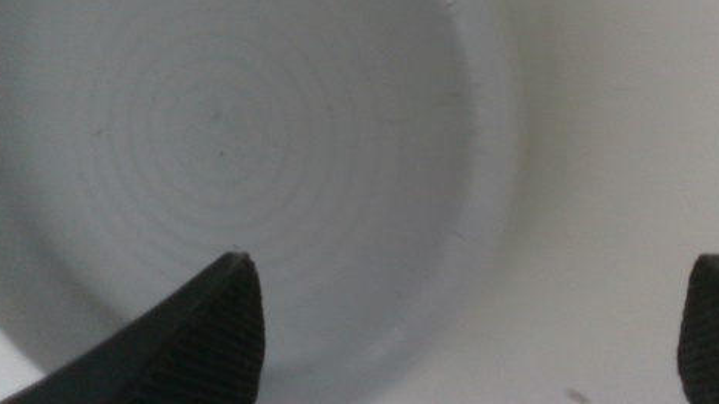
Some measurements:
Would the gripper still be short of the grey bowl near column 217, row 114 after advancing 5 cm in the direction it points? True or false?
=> True
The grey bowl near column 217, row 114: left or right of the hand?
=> Left
